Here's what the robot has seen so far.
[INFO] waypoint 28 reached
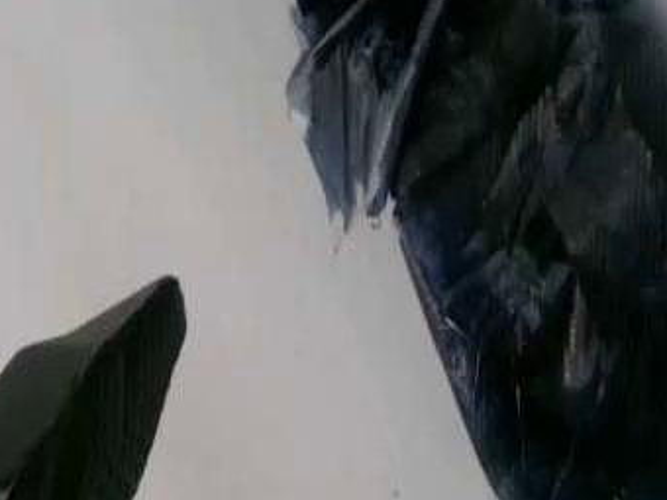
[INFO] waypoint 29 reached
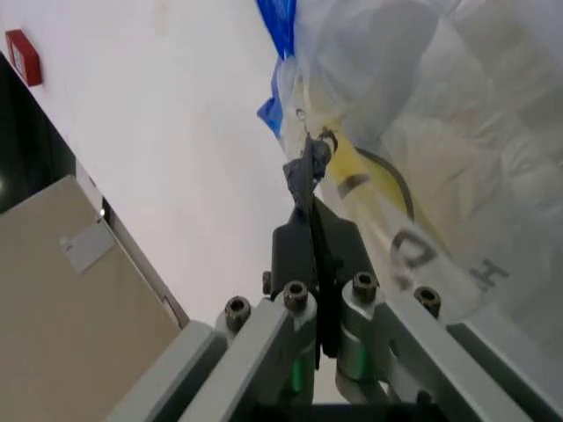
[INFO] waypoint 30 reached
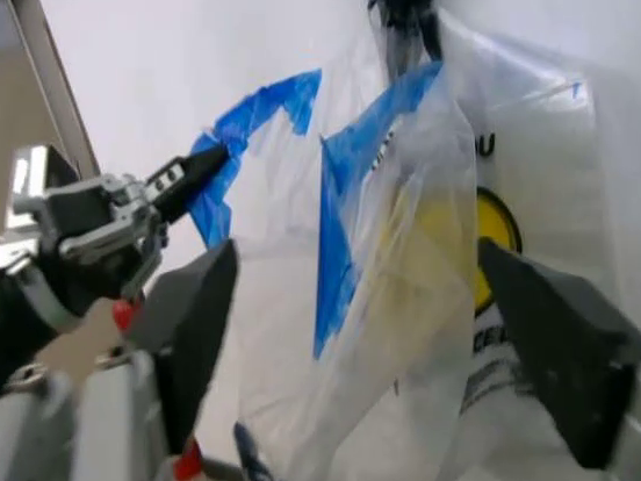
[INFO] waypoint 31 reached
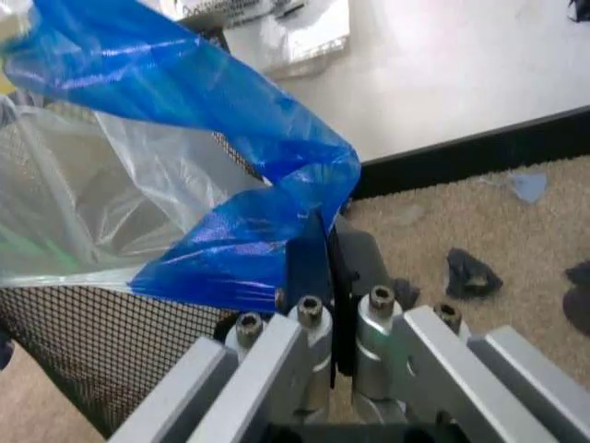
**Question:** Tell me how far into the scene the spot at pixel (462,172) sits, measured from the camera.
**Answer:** 0.435 meters.

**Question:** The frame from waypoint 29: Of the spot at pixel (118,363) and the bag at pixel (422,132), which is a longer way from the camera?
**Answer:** The spot at pixel (118,363).

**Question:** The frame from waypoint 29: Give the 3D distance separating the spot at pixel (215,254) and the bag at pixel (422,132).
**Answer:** 0.514 meters.

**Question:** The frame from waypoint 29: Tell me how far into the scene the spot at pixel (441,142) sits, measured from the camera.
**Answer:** 0.321 meters.

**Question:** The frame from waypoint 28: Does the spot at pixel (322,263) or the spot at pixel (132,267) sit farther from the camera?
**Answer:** The spot at pixel (132,267).

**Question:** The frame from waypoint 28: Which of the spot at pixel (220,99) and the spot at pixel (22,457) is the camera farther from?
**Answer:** The spot at pixel (220,99).

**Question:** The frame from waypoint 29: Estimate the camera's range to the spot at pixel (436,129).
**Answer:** 0.325 meters.

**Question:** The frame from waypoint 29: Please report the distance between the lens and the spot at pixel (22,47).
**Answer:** 0.807 meters.

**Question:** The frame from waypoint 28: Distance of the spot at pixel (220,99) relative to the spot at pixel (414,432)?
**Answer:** 0.108 meters.

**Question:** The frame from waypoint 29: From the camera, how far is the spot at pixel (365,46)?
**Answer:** 0.330 meters.

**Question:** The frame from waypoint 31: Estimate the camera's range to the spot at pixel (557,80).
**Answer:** 0.363 meters.

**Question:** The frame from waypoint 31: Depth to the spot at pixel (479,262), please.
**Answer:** 0.335 meters.

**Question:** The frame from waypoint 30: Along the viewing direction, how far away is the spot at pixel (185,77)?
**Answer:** 0.624 meters.

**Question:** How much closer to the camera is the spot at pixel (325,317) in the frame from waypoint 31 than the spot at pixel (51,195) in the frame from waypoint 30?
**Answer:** 0.142 meters.

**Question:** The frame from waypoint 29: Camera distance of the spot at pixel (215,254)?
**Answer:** 0.701 meters.

